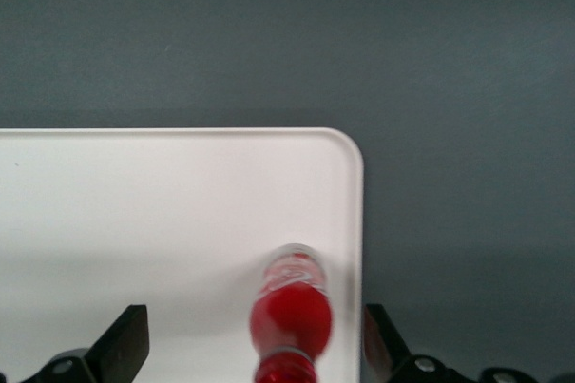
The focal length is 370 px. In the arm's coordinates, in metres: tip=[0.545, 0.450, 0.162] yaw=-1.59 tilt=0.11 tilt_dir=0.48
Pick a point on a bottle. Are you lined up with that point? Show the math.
Bottle: at (291, 317)
Going straight down, the gripper lands at: (276, 237)
Offset right in the picture ≈ 0.015 m
Offset up in the picture ≈ -0.022 m
Picture right, in the arm's axes = (cos(yaw), sin(yaw)) = (cos(-1.59), sin(-1.59)) = (-0.019, -1.000)
Picture up, in the arm's axes = (-sin(yaw), cos(yaw)) = (1.000, -0.019)
Move = offset right × picture right + offset up × picture up = 0.015 × (-0.019, -1.000) + (-0.022) × (1.000, -0.019) = (-0.022, -0.015) m
Target = tip + move = (0.545, 0.450) + (-0.022, -0.015) = (0.523, 0.435) m
Distance to move = √((-0.022)² + (-0.015)²) = 0.027 m
Lined up (within 0.02 m)? 0.027 ≥ 0.02, so no
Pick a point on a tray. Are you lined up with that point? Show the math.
Tray: at (92, 222)
Going straight down, the gripper lands at: (276, 237)
Offset right in the picture ≈ -0.173 m
Offset up in the picture ≈ 0.014 m
Picture right, in the arm's axes = (cos(yaw), sin(yaw)) = (cos(-1.59), sin(-1.59)) = (-0.019, -1.000)
Picture up, in the arm's axes = (-sin(yaw), cos(yaw)) = (1.000, -0.019)
Move = offset right × picture right + offset up × picture up = -0.173 × (-0.019, -1.000) + 0.014 × (1.000, -0.019) = (0.017, 0.173) m
Target = tip + move = (0.545, 0.450) + (0.017, 0.173) = (0.562, 0.623) m
Distance to move = √(0.017² + 0.173²) = 0.174 m
Lined up (within 0.02 m)? 0.174 ≥ 0.02, so no
